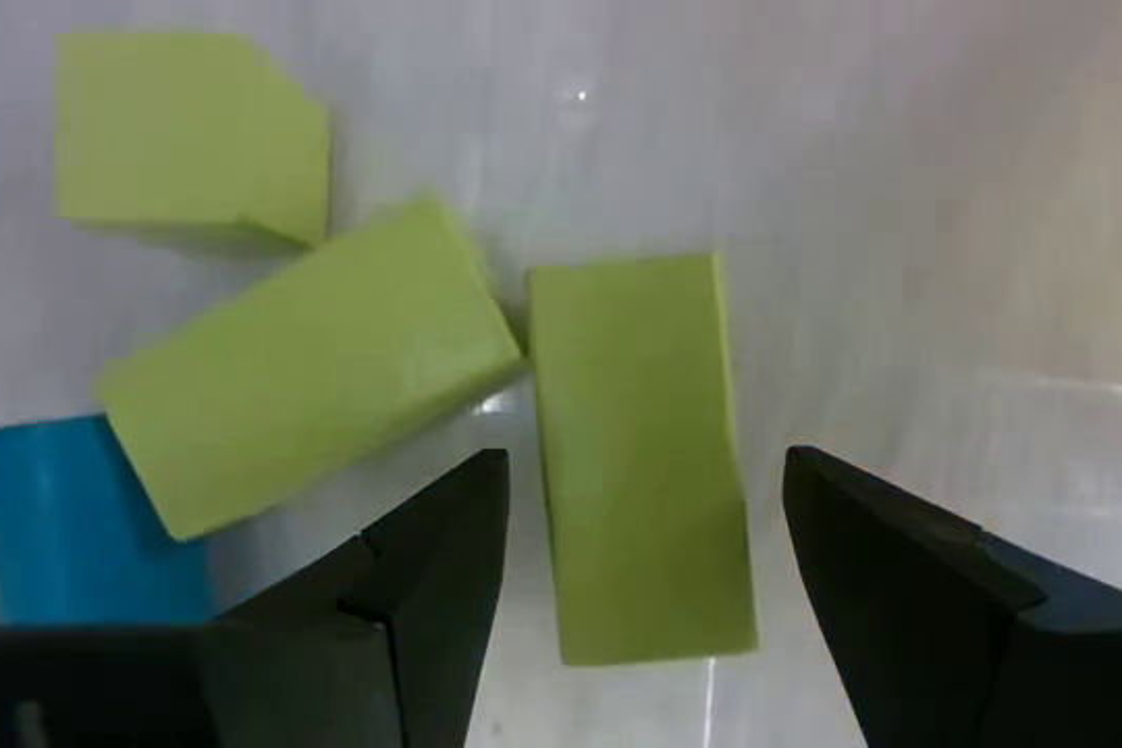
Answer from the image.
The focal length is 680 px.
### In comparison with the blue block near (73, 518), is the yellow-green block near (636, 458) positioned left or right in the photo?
Right

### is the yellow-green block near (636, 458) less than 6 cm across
Yes

